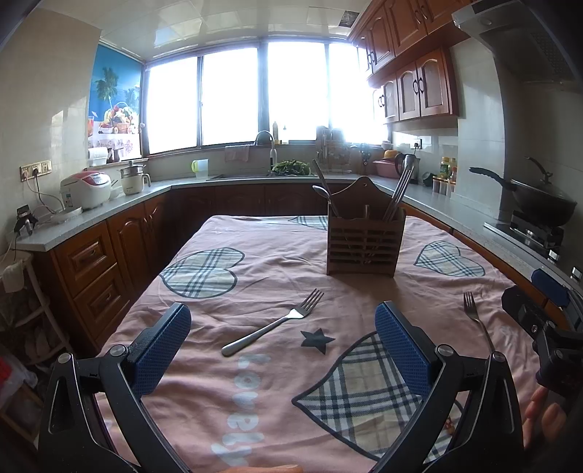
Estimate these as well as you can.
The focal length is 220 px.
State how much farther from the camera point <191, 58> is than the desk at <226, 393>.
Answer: 150.4 centimeters
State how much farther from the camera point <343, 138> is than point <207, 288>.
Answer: 136.2 centimeters
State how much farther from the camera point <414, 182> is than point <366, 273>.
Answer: 102.0 centimeters
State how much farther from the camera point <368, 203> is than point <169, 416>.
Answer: 26.8 centimeters
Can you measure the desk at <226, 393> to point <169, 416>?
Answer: 7.0 centimeters
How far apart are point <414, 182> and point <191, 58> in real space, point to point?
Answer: 249.5 centimeters
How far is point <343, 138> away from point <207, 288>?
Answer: 178.7 centimeters
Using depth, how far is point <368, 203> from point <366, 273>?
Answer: 13.9 centimeters
